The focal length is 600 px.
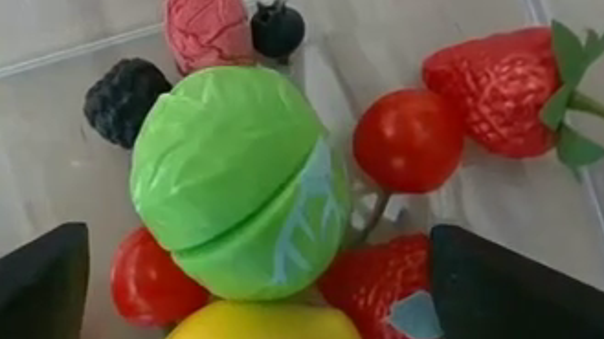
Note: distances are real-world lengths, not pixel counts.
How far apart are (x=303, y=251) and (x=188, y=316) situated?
3.9cm

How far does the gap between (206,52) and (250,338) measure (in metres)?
0.07

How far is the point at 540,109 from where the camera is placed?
0.445 feet

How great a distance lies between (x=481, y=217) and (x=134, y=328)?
9.5 centimetres

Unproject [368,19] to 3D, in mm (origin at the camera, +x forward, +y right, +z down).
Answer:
(163, 17, -41)

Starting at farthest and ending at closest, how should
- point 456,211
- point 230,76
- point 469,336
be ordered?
point 456,211 > point 230,76 > point 469,336

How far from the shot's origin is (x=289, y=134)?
0.12m

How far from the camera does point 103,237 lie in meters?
0.16

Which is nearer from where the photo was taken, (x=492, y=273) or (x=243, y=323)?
(x=492, y=273)

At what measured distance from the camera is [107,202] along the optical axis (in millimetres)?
158

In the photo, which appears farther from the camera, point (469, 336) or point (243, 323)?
point (243, 323)

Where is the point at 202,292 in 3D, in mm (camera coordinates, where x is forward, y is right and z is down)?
(140, -24, 29)

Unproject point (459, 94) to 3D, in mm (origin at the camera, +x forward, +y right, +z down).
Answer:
(141, 35, -17)

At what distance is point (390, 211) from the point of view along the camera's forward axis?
0.522 ft

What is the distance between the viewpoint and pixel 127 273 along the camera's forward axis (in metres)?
0.14

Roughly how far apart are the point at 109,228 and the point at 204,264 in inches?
2.05

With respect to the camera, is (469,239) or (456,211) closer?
(469,239)

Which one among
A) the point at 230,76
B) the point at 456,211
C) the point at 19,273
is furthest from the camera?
the point at 456,211

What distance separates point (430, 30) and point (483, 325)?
9.2cm

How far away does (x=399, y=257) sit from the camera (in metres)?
0.14

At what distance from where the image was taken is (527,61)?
0.14m

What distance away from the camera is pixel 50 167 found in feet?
0.52

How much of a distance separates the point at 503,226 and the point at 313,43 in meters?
0.07
